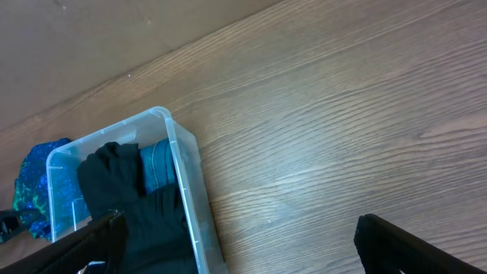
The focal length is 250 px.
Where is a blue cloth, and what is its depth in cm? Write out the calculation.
Position in the image: (156, 154)
Endpoints: (153, 145), (162, 187)
Span in pixels = √((162 − 153)² + (187 − 145)²) = 43 px
Actual span ≈ 8.2 cm
Distance from the camera = focal length × actual span ÷ span in pixels = 250 × 8.2 ÷ 43 = 47.7 cm
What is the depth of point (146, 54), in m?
0.606
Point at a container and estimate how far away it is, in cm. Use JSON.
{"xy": [149, 126], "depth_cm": 46.5}
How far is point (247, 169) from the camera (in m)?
0.503
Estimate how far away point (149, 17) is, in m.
0.513
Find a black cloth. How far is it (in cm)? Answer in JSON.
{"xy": [160, 250], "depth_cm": 40.8}
